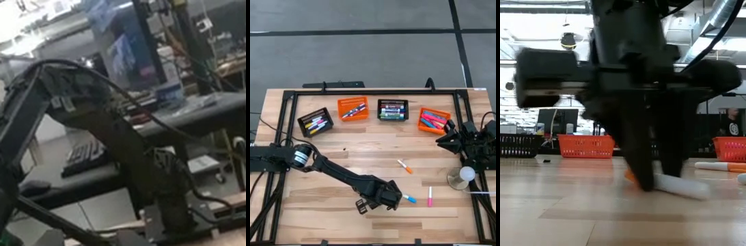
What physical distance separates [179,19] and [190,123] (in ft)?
1.892

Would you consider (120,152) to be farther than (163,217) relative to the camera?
No

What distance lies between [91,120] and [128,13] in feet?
2.108

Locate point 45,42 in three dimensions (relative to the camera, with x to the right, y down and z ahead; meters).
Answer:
(-0.848, -0.864, 4.667)

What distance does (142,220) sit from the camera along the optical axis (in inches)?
33.03

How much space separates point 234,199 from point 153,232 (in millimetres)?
203

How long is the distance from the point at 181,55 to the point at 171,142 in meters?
0.581

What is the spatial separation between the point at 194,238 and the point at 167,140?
485 mm

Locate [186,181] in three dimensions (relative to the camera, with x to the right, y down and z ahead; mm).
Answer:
(108, 103, 776)

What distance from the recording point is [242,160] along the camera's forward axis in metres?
1.693

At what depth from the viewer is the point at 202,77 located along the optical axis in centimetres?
171.7

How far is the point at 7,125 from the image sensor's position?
43.6 cm

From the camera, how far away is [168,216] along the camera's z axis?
2.519ft

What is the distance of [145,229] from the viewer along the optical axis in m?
0.816

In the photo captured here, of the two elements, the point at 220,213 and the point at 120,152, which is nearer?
the point at 120,152

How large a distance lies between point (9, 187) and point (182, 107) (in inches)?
42.34

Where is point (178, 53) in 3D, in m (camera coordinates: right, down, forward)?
(0.198, -0.257, 1.708)

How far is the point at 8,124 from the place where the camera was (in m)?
0.437

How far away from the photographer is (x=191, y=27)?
1686mm

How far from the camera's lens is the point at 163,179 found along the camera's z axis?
0.753m
